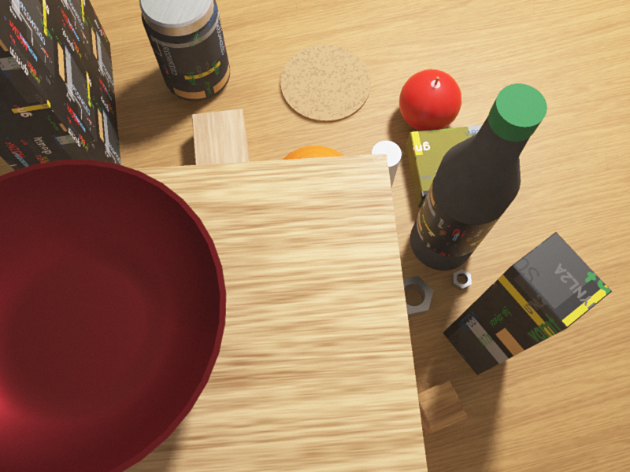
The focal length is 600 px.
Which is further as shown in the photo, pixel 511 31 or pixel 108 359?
pixel 511 31

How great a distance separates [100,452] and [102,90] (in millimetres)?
395

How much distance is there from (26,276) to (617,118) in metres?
0.571

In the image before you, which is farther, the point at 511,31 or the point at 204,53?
the point at 511,31

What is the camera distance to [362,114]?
618 mm

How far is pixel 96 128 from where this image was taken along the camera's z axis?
0.524 metres

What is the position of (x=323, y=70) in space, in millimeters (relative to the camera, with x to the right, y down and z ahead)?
(9, -175, 632)

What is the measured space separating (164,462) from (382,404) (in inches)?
4.40

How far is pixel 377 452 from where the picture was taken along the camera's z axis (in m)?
0.296

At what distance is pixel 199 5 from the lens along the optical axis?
521 millimetres

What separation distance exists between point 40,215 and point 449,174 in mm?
267

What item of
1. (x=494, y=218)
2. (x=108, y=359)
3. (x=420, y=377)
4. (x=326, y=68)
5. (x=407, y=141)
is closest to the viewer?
(x=108, y=359)

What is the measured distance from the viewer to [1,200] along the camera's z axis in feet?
1.022

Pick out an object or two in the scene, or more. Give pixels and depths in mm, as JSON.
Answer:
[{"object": "nut", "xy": [423, 292], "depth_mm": 538}, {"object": "bottle", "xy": [476, 181], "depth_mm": 409}, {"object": "box", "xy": [527, 305], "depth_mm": 366}, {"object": "block", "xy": [439, 407], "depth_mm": 483}]

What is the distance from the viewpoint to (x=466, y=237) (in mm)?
475

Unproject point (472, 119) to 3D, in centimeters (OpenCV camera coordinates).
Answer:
(16.2, -12.0, 61.6)

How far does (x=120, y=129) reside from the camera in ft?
1.999

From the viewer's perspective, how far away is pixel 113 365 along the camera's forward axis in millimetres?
306
